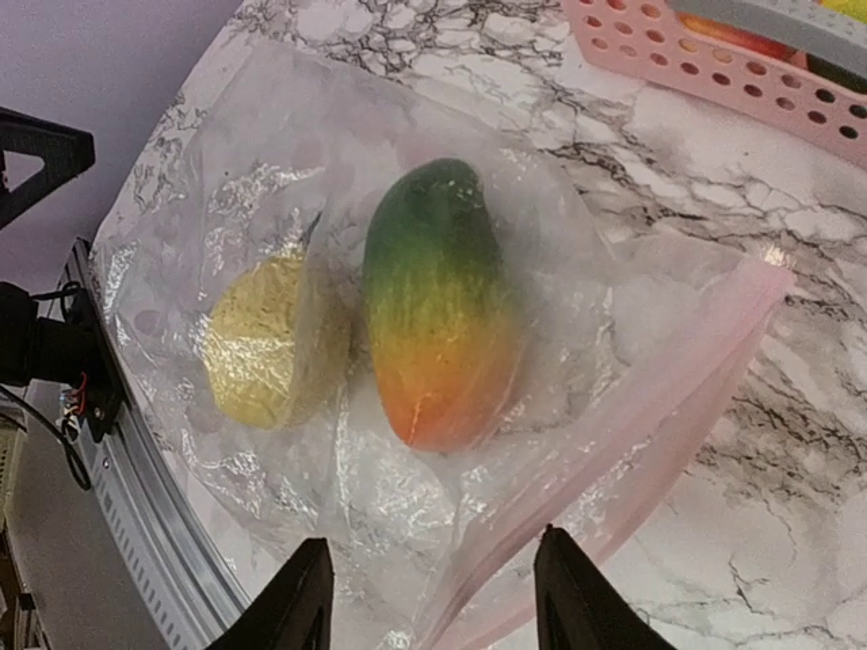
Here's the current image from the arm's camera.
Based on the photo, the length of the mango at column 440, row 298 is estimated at 11 centimeters.
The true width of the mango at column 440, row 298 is 6 centimeters.
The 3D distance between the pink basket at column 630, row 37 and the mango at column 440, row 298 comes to 14 centimeters.
